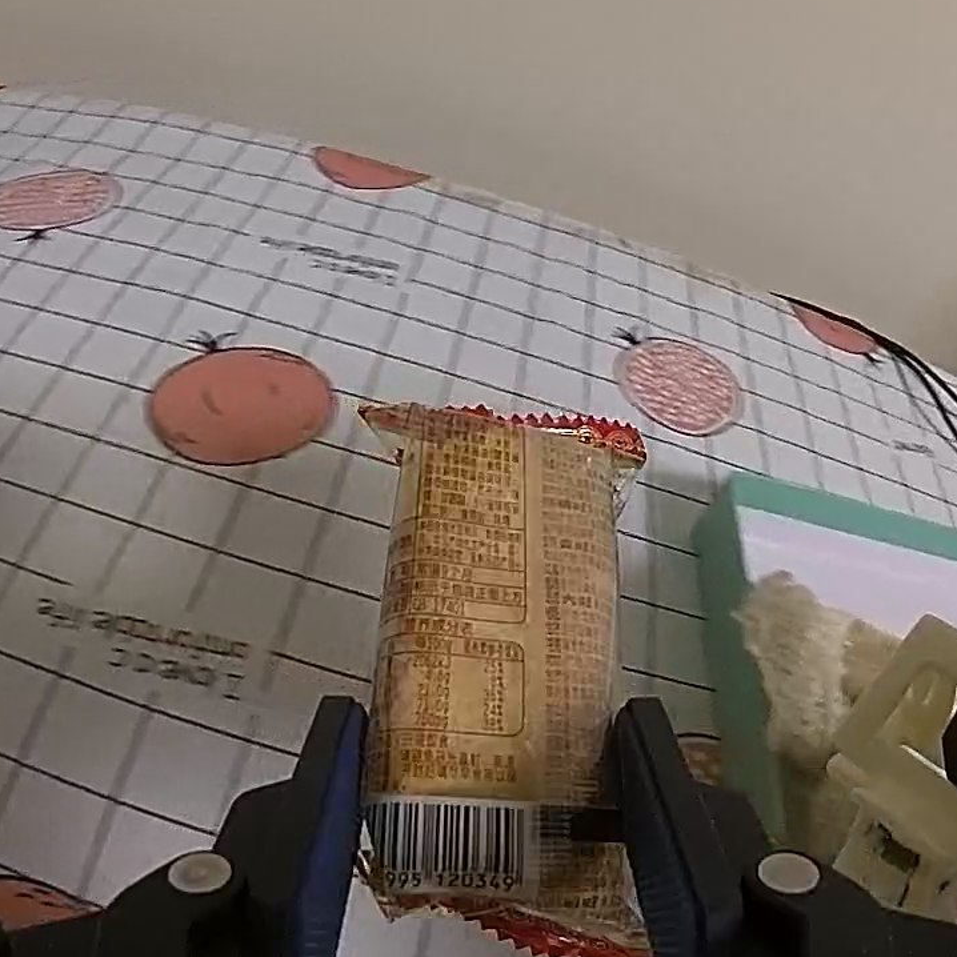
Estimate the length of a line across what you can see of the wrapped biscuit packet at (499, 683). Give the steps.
True size ≈ 3.7 cm
Opposite edges: (371, 684), (622, 683)
Size in the image = √((622 − 371)² + (684 − 683)²) = 251 px
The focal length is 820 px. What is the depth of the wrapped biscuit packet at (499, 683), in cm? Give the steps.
Depth = focal length × true size / size in the image = 820 × 3.7 / 251 = 12.1 cm
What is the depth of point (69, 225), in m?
0.337
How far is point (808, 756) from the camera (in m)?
0.212
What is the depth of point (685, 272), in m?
0.443
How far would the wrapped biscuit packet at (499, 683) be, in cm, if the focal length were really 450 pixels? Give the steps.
Depth = focal length × true size / size in the image = 450 × 3.7 / 251 = 6.6 cm
